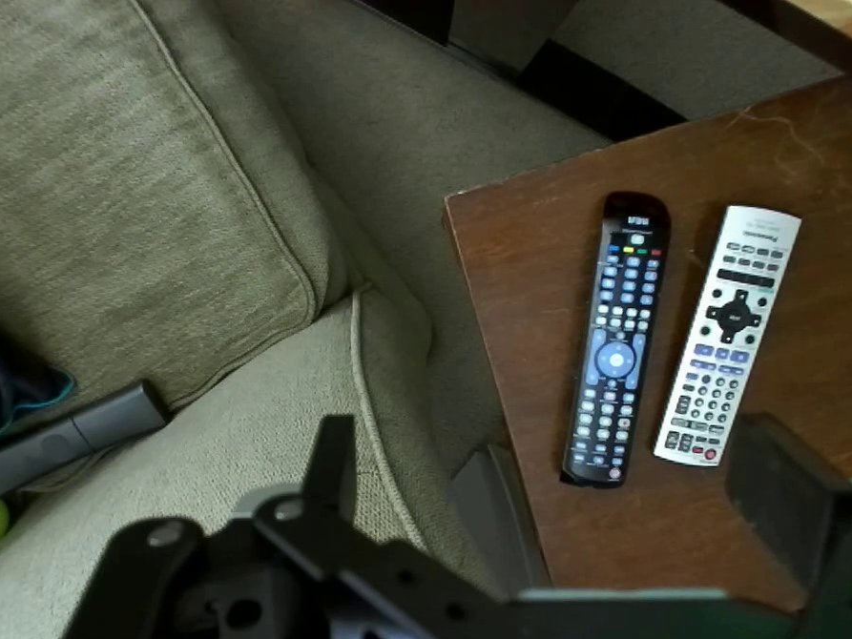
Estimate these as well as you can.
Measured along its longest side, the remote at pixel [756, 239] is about 0.192 metres.
